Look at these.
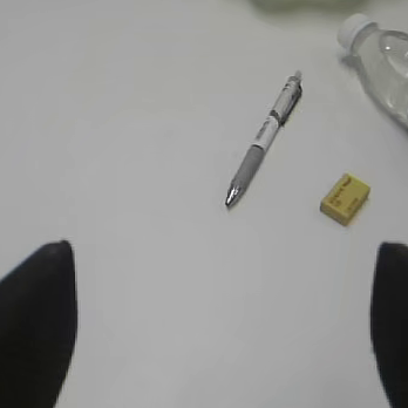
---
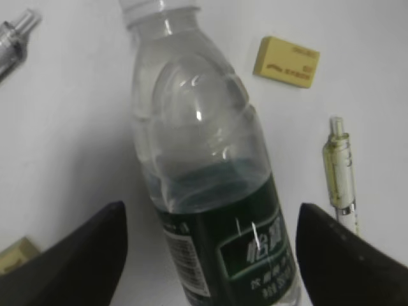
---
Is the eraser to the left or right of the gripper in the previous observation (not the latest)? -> right
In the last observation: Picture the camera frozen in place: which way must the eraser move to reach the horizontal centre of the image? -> left
